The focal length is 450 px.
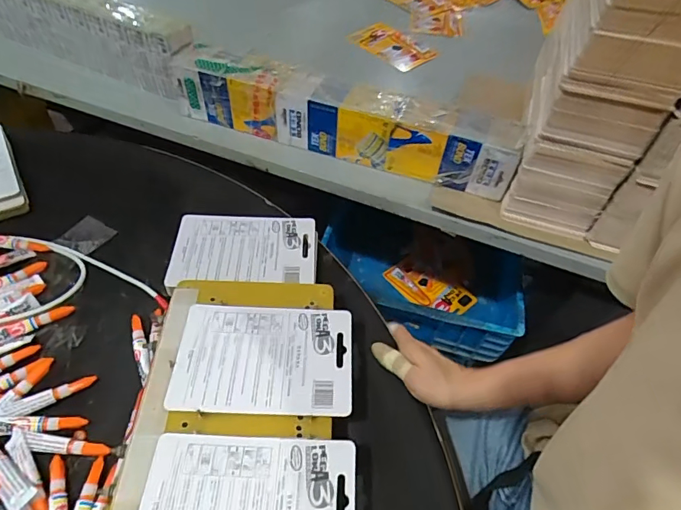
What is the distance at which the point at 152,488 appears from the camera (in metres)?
0.355

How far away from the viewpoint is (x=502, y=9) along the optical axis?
113.9cm

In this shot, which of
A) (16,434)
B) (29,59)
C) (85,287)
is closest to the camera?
(16,434)

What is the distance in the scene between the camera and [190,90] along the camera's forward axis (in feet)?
2.309

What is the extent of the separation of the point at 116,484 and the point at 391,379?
0.854 ft

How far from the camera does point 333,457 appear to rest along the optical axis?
37.8 centimetres

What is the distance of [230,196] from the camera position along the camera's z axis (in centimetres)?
67.3

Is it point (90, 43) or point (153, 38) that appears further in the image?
point (90, 43)

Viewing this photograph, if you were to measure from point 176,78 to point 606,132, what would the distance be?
602 mm

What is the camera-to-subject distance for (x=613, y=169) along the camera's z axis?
53.4 cm

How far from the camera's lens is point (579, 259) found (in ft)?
2.019

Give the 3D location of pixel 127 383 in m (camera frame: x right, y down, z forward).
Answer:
(-0.212, 0.128, 0.450)

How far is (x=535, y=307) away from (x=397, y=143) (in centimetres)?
36.5

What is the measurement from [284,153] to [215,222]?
0.607 feet

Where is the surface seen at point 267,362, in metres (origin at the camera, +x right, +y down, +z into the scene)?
(-0.070, 0.103, 0.433)

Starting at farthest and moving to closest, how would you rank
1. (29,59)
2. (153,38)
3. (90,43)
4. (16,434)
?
(29,59), (90,43), (153,38), (16,434)

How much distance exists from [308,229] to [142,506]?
1.113ft

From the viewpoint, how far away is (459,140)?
597 mm

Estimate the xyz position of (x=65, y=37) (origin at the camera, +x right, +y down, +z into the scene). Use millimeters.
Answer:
(-467, -370, 768)

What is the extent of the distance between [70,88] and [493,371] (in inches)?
35.06

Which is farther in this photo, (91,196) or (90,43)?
(90,43)

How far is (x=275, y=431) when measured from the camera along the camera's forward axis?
0.392m
